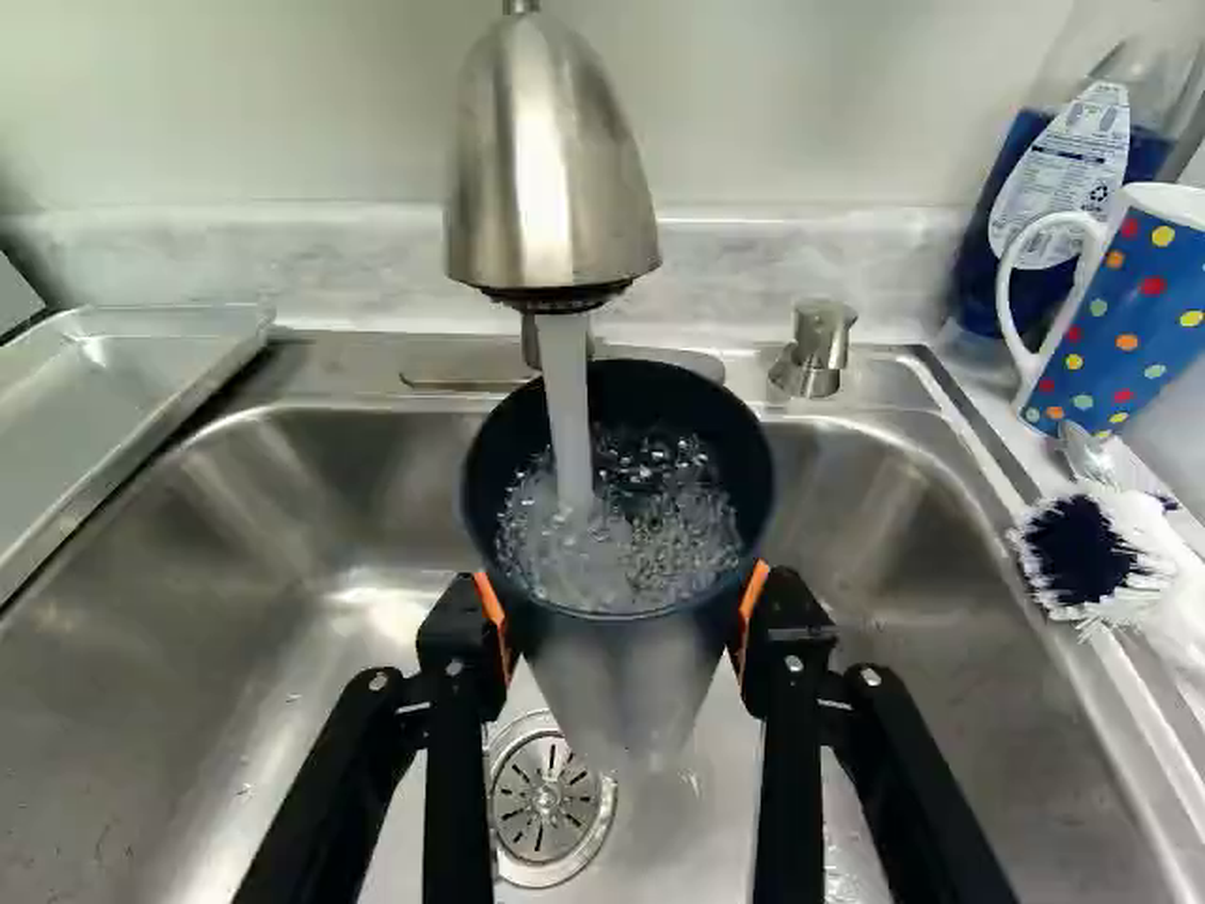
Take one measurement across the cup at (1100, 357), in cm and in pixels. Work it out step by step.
Physical size ~ 13.3 cm
Edge pixels: (1100, 223), (1100, 435)
Apparent size = 435 - 223 = 212 px
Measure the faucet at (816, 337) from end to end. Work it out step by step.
Physical size ~ 7.0 cm
Edge pixels: (798, 396), (828, 301)
Apparent size = sqrt((828 - 798)**2 + (396 - 301)**2) = 100 px
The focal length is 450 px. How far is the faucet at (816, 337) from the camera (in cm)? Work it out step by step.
Depth = focal length * physical size / apparent size = 450 * 7.0 / 100 = 31.5 cm
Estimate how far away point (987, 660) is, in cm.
25.0
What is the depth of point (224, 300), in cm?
42.0
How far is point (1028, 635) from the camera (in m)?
0.227
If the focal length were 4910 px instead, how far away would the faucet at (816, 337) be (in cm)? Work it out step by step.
Depth = focal length * physical size / apparent size = 4910 * 7.0 / 100 = 343.7 cm
